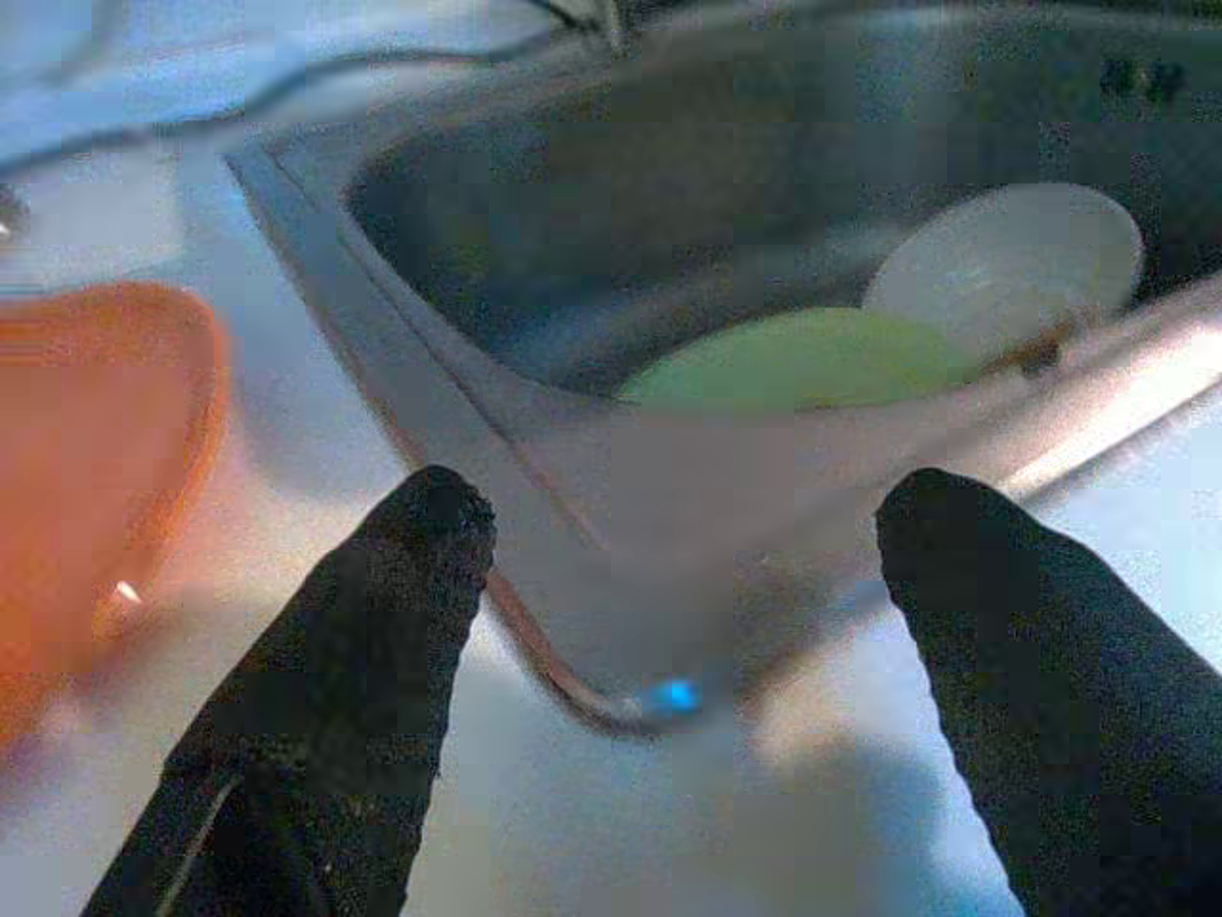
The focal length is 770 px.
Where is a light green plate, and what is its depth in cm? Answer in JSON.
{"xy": [802, 362], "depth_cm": 48.2}
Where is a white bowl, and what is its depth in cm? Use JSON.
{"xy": [1012, 268], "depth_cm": 50.2}
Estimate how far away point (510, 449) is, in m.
0.190
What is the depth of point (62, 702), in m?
0.146
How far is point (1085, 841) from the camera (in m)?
0.061
